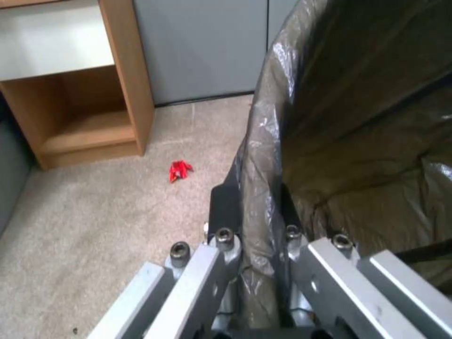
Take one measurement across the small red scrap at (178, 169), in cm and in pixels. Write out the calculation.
True size ≈ 8.0 cm
Endpoints: (169, 173), (191, 165)
Size in pixels = sqrt((191 - 169)^2 + (173 - 165)^2) = 23 px
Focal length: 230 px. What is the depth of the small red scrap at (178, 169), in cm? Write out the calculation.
Depth = focal length * true size / size in pixels = 230 * 8.0 / 23 = 80.0 cm
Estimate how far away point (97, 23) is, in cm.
70.4
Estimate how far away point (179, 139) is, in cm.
99.9
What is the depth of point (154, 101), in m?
1.19
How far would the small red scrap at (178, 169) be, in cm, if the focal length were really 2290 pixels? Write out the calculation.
Depth = focal length * true size / size in pixels = 2290 * 8.0 / 23 = 796.5 cm
